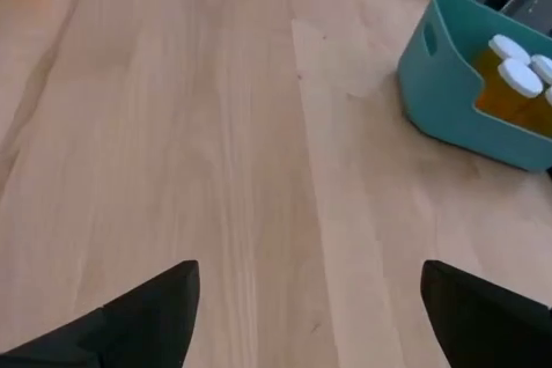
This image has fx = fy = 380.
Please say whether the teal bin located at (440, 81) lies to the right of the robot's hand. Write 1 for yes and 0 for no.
1

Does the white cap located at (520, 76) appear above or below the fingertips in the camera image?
Above

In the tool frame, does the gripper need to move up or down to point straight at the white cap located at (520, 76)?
Up

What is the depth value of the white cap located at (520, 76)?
About 34.7 cm

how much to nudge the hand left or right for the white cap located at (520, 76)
21.8 cm to the right

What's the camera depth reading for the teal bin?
About 32.0 cm

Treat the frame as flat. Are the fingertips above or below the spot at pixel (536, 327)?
Above

